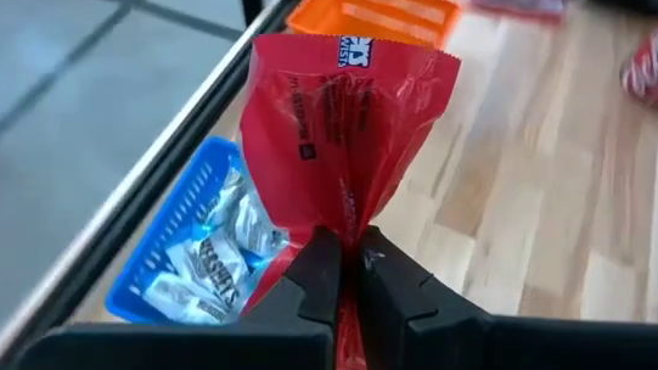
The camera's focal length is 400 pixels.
**Question:** I want to know how far the surface at (x=543, y=359) is from the camera.
**Answer:** 3.7 centimeters

**Question:** Would you say the surface at (x=3, y=118) sits under 300 centimeters away from the camera?
**Answer:** yep

**Question:** Give me the depth of the surface at (x=470, y=83).
**Answer:** 43.2 centimeters

**Question:** which is nearer, the surface at (x=645, y=314) or the surface at (x=616, y=186)
**Answer:** the surface at (x=645, y=314)

**Question:** Is the surface at (x=647, y=278) less than 20 centimeters away from where the picture was taken?
**Answer:** nope

**Question:** So how far away from us is the surface at (x=256, y=130) in this picture?
**Answer:** 10.1 centimeters

**Question:** Tell me how far it is between the surface at (x=647, y=278) and the surface at (x=616, y=186).
**Answer:** 8.4 centimeters

